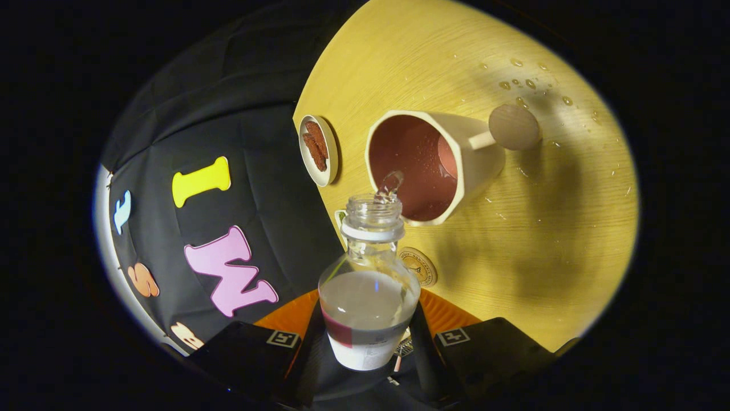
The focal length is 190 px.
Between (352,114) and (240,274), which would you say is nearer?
(352,114)

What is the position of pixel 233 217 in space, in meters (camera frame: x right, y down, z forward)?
(-0.506, 0.020, 0.564)

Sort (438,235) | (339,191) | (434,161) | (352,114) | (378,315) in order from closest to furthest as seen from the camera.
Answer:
1. (378,315)
2. (434,161)
3. (438,235)
4. (352,114)
5. (339,191)

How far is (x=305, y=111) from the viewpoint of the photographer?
18.47 inches

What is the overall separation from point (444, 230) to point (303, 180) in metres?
0.62

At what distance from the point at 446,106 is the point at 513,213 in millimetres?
141

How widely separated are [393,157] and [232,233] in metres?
0.67

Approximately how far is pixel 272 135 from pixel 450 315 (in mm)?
888

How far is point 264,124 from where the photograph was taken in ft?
2.19

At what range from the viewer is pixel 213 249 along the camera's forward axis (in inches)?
19.88

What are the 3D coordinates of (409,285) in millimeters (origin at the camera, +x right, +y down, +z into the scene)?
(23, 47, 98)

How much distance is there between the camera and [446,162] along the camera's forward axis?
0.18 metres

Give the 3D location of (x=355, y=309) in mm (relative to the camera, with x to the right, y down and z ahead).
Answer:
(-8, 58, 87)

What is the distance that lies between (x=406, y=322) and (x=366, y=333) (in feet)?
0.08

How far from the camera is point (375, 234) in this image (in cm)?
8.7

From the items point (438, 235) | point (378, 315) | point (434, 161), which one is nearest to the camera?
point (378, 315)

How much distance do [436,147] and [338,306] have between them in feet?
0.60

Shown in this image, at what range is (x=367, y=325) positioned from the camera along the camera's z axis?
0.278 ft

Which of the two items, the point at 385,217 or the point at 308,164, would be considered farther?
the point at 308,164

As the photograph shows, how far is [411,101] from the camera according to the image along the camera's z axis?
7.26 inches

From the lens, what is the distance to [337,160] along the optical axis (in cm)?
40.3

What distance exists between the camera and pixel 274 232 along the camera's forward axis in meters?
0.62

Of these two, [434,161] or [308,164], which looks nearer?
[434,161]
